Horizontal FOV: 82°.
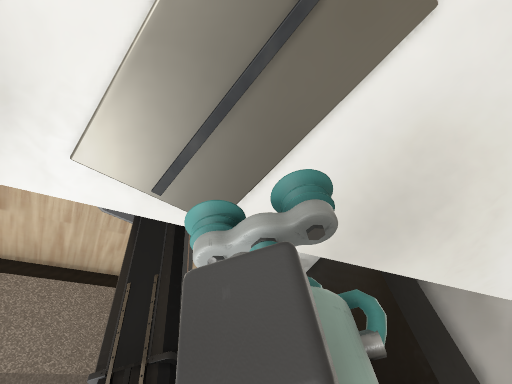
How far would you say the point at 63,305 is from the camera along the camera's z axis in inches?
63.20

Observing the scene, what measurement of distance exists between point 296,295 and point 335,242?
408 mm

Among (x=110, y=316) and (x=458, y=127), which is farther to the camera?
(x=110, y=316)

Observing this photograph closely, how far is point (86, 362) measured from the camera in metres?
1.469

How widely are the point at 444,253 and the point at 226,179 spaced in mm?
425

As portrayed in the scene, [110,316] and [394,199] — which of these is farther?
[110,316]

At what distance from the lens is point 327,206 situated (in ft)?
0.430

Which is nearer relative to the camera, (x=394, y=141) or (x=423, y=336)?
(x=394, y=141)

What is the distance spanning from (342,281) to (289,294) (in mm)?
1180

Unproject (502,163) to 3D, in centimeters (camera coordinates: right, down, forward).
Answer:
(32.6, -3.8, 38.8)

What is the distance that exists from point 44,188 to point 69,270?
181.2 centimetres

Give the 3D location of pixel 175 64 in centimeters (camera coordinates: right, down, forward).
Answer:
(-6.8, -10.8, 24.8)

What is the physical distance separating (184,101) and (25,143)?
16.2cm

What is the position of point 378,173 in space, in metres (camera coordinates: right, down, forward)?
(0.155, -0.023, 0.370)

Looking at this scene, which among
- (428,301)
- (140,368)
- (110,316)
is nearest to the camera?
(140,368)

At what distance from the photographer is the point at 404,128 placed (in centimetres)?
33.1

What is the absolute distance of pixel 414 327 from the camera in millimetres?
868

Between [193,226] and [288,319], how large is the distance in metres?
0.094

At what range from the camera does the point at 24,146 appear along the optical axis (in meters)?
0.286

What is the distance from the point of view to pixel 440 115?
0.326 meters

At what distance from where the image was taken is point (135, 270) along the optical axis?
35.70 inches

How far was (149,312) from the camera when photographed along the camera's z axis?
77.8 centimetres

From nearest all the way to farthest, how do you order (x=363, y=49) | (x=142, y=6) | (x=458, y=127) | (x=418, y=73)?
(x=142, y=6), (x=363, y=49), (x=418, y=73), (x=458, y=127)
